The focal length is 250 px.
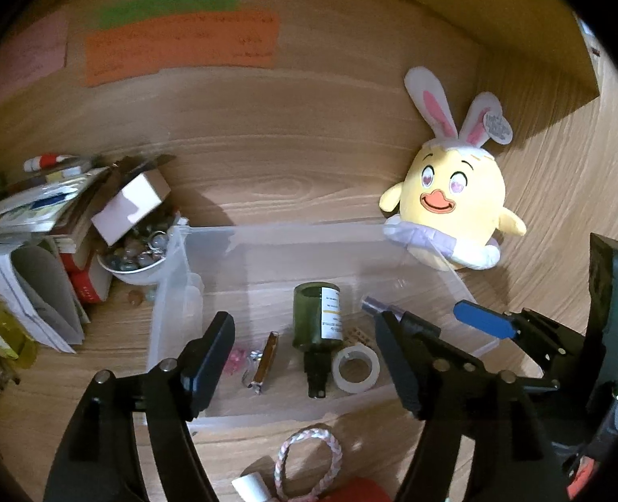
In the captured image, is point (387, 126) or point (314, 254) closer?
point (314, 254)

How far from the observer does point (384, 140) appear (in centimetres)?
30.8

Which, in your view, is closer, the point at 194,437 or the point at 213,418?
the point at 213,418

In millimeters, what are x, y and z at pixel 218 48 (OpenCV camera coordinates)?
(-88, -200, 170)

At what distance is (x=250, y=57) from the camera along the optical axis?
0.189 m

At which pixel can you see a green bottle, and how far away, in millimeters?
(317,319), 189 millimeters

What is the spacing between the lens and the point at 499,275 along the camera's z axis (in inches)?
11.91

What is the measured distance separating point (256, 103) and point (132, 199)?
0.160 metres

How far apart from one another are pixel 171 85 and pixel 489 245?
1.362 ft

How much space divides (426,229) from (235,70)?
27.1 cm

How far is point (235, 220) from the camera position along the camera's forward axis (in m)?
0.312

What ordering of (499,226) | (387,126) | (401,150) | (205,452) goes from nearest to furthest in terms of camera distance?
1. (205,452)
2. (499,226)
3. (387,126)
4. (401,150)

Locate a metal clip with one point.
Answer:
(263, 362)

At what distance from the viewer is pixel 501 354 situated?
0.734ft

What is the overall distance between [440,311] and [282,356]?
166 mm

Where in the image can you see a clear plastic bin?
[265, 237]

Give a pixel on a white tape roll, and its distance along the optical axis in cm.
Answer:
[356,369], 19.7 cm

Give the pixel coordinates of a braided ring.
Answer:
[307,466]

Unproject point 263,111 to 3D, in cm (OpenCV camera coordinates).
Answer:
(-4.9, -15.2, 23.6)

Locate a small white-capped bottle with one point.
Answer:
(253, 490)

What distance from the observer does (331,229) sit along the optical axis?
235 millimetres

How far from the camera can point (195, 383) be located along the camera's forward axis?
0.068m

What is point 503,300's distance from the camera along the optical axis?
296mm
